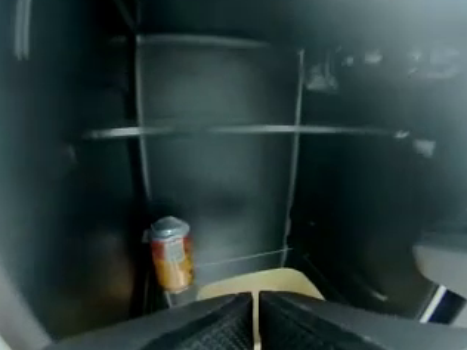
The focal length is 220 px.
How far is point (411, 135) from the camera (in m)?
0.202
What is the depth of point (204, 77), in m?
0.324
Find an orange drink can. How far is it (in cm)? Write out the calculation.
Location: (169, 254)
Endpoints: (153, 259), (191, 251)
Span in pixels = sqrt((191 - 153)^2 + (259 - 251)^2) = 39 px
Real span ≈ 5.7 cm
Distance = focal length * real span / span in pixels = 220 * 5.7 / 39 = 32.2 cm
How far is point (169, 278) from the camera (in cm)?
31.8
